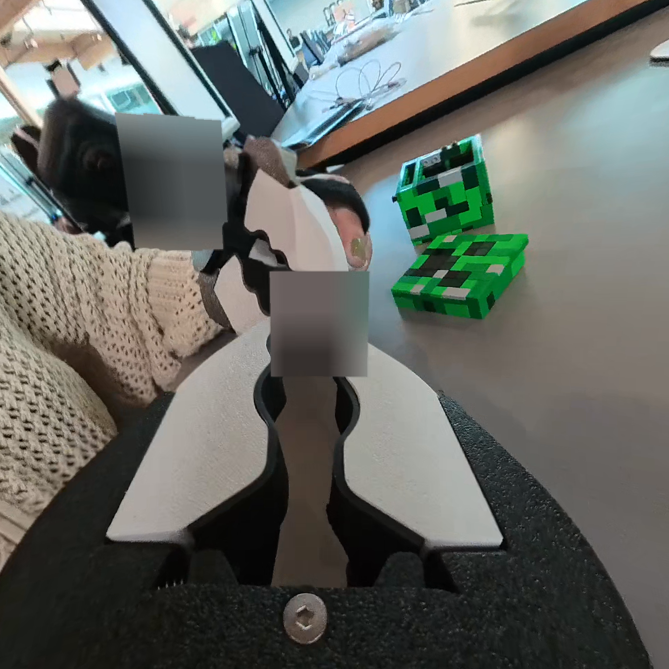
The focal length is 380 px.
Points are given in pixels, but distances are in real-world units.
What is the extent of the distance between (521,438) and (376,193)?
375 millimetres

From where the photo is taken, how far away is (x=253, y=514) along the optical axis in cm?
6.5

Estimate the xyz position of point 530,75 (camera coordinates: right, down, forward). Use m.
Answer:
(0.265, -0.351, 0.562)

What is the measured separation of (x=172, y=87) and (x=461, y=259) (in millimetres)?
516

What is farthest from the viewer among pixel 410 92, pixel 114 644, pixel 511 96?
pixel 410 92

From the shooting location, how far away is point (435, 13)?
55.11 inches

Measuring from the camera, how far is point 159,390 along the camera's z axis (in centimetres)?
40.6

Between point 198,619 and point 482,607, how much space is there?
0.124 feet

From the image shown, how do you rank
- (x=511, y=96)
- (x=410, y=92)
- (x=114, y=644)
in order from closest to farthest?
1. (x=114, y=644)
2. (x=511, y=96)
3. (x=410, y=92)

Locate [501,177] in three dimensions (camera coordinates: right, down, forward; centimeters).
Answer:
(15.0, -14.1, 36.5)

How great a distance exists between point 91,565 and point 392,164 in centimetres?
55.4

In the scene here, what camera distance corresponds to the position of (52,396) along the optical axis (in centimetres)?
25.7

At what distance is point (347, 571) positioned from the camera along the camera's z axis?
0.152m

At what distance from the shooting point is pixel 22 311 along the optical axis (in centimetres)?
31.7

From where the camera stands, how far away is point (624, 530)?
130 millimetres

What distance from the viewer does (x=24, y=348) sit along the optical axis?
27.0cm

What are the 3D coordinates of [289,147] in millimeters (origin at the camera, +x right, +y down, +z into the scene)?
(-72, -282, 592)

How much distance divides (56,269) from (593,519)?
1.390 ft

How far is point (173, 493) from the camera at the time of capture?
66 millimetres

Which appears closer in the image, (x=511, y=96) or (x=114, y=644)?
(x=114, y=644)

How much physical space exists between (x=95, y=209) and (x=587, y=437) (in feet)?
0.837
